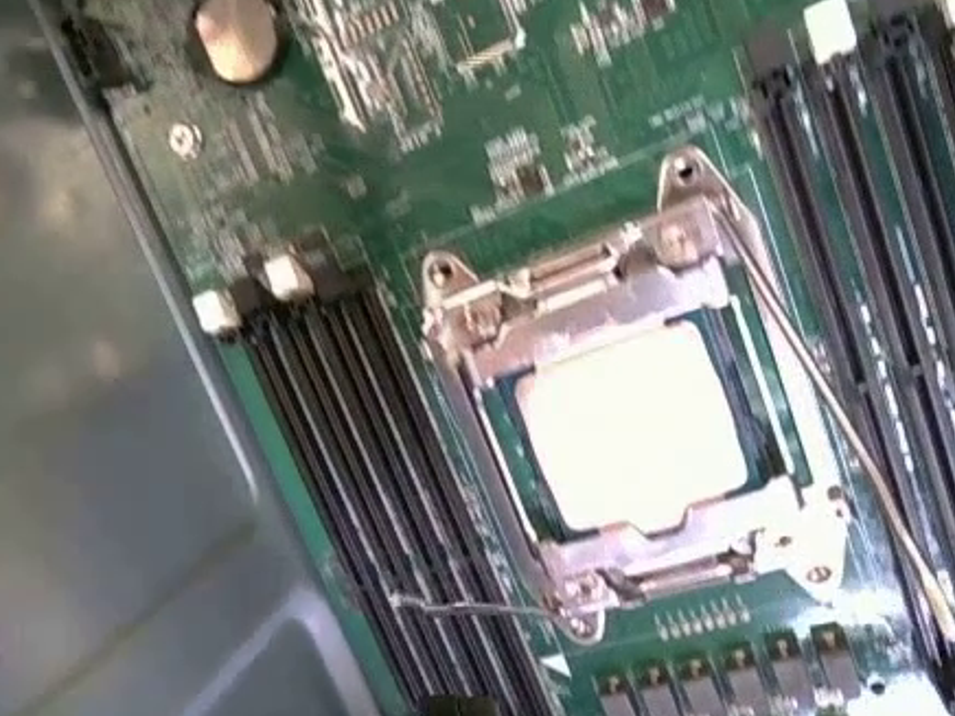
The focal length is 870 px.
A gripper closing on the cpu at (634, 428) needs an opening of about 4.2 cm.
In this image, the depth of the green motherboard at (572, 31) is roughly 17.5 cm.
